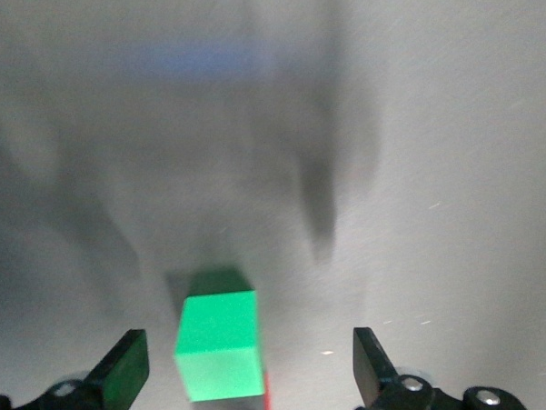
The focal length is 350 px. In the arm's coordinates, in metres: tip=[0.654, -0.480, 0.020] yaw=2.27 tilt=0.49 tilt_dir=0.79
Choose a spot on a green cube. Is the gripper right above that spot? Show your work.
Green cube: pixel (219, 346)
Where the gripper would land: (251, 351)
Offset right in the image ≈ -0.012 m
Offset up in the image ≈ 0.025 m
Image right, in the arm's axes = (cos(yaw), sin(yaw)) = (cos(2.27), sin(2.27)) = (-0.644, 0.765)
Image up, in the arm's axes = (-sin(yaw), cos(yaw)) = (-0.765, -0.644)
Move = offset right × image right + offset up × image up = -0.012 × (-0.644, 0.765) + 0.025 × (-0.765, -0.644) = (-0.011, -0.025) m
New position = tip + move = (0.654, -0.480) + (-0.011, -0.025) = (0.643, -0.505) m
Length of the move = √((-0.011)² + (-0.025)²) = 0.027 m
Lined up (within 0.02 m)? 0.027 ≥ 0.02, so no
